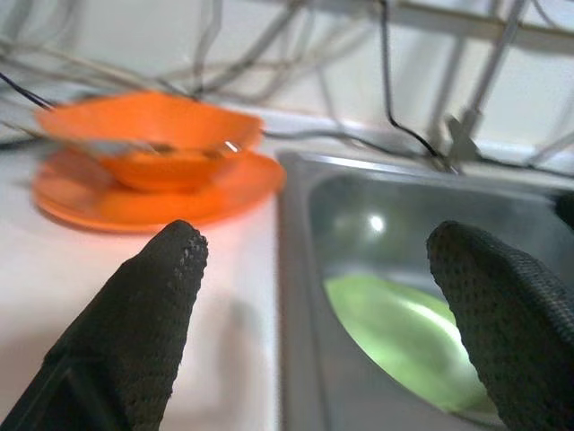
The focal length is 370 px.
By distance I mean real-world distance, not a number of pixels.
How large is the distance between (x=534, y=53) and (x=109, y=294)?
634 mm

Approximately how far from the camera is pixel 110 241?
0.277 m

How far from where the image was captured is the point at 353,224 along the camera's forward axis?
502 mm

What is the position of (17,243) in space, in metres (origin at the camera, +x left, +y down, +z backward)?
(0.194, 0.018, -0.258)

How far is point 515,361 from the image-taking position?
0.221ft

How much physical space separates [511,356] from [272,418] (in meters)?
0.146

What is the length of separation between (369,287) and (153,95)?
37.9cm

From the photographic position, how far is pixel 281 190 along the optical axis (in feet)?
1.293

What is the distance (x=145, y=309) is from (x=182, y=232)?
0.030 metres

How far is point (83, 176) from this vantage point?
330mm

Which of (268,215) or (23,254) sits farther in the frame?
(268,215)

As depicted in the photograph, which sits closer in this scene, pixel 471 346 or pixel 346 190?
pixel 471 346

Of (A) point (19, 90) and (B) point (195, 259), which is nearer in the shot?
(B) point (195, 259)

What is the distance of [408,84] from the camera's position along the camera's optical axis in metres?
0.527

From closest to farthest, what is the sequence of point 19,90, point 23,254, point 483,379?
point 483,379, point 23,254, point 19,90

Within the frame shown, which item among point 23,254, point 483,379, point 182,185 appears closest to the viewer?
point 483,379

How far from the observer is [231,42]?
0.484m

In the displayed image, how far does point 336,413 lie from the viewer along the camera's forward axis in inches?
7.56

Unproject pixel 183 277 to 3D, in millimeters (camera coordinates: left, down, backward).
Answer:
(24, 14, -83)

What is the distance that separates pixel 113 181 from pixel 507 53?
0.540 m

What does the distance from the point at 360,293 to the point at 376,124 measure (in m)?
0.256

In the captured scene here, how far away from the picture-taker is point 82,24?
1.553ft

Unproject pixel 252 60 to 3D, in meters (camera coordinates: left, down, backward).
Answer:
(0.050, -0.216, -0.498)
